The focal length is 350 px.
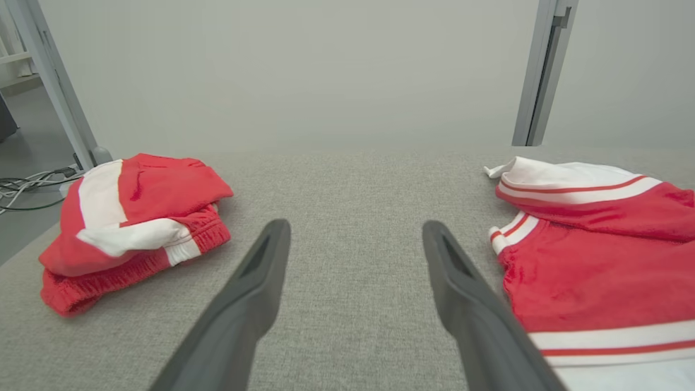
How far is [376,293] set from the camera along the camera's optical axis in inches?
8.89

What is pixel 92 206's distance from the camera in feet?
0.993

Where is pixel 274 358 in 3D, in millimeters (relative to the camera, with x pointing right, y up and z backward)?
(-42, -93, -195)

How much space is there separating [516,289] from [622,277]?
6.2 centimetres

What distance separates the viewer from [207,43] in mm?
700

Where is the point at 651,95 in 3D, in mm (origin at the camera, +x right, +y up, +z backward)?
(592, 196, -627)

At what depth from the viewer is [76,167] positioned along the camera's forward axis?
132.8 cm

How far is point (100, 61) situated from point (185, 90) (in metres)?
0.189

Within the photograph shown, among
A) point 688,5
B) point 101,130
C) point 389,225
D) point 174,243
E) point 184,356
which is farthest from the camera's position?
point 101,130

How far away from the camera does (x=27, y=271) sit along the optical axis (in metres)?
0.294

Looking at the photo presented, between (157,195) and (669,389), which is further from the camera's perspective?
(157,195)

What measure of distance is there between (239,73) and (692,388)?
77.7 centimetres

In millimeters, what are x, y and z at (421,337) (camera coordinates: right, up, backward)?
(43, -83, -196)

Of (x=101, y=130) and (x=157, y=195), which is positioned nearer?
(x=157, y=195)

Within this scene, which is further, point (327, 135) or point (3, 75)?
point (3, 75)

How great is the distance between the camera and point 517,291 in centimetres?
20.2

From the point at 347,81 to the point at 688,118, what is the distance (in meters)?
0.691

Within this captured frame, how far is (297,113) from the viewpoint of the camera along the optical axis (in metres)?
0.751

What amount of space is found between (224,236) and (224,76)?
56.8 cm

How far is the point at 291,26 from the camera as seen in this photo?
2.172 ft

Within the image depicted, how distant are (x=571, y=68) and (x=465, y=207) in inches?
20.70

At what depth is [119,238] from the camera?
21.1cm

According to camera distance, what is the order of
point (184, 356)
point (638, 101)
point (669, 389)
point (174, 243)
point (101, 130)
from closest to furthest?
point (184, 356) → point (669, 389) → point (174, 243) → point (638, 101) → point (101, 130)
